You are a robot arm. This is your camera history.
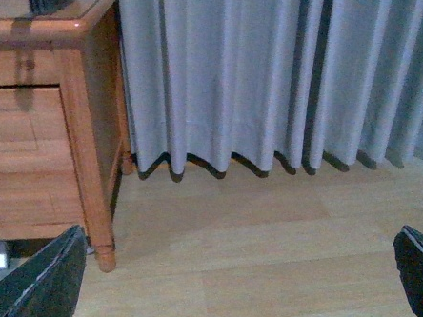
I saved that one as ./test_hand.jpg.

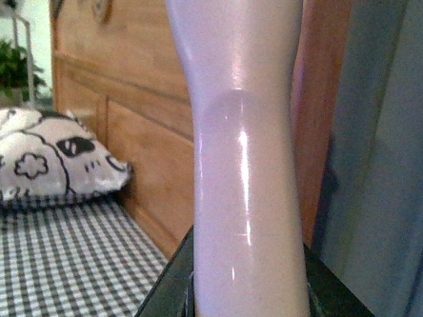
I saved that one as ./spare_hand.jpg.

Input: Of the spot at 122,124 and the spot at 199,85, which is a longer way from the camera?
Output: the spot at 122,124
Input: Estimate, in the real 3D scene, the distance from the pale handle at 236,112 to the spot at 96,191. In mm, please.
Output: about 926 mm
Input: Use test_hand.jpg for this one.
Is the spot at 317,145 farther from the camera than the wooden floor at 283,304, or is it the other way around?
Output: the spot at 317,145
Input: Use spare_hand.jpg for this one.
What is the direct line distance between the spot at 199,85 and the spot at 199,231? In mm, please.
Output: about 36 mm
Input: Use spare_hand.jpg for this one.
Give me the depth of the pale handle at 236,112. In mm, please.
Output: about 86 mm
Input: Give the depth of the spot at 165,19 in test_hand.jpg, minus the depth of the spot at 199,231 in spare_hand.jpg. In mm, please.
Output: 718 mm
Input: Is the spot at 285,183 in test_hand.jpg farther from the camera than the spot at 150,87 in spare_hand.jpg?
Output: yes
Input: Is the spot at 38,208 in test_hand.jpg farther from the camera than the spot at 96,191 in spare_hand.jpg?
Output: no
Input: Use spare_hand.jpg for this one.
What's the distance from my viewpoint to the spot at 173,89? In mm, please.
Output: about 703 mm
